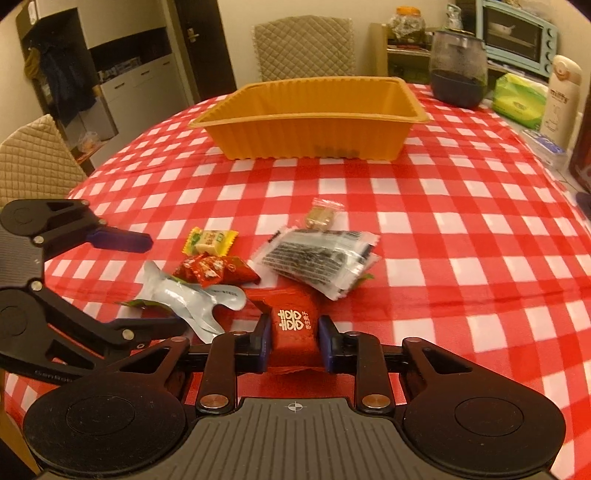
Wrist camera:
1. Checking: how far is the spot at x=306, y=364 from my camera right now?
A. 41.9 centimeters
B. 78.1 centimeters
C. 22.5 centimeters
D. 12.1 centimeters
D. 12.1 centimeters
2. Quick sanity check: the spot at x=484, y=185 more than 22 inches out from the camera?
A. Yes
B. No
B. No
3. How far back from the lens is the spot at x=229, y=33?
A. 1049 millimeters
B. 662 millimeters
A. 1049 millimeters
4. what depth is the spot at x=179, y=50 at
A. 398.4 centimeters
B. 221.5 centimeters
B. 221.5 centimeters
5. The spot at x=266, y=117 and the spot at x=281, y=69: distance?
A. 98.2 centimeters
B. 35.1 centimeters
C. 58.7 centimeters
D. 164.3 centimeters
A. 98.2 centimeters
